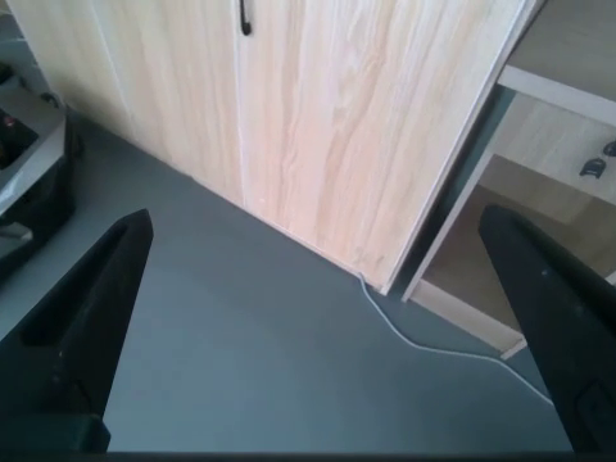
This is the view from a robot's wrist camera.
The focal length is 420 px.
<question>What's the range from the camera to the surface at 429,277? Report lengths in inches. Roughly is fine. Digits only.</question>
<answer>41</answer>
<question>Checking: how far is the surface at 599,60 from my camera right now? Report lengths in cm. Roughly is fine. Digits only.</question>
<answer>60</answer>
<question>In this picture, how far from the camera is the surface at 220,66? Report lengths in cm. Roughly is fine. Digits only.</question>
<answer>83</answer>
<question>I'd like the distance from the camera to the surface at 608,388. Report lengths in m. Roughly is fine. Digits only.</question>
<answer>0.08</answer>
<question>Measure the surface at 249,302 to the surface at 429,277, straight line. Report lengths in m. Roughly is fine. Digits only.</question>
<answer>0.44</answer>
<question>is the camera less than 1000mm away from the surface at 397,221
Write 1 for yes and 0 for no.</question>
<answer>1</answer>
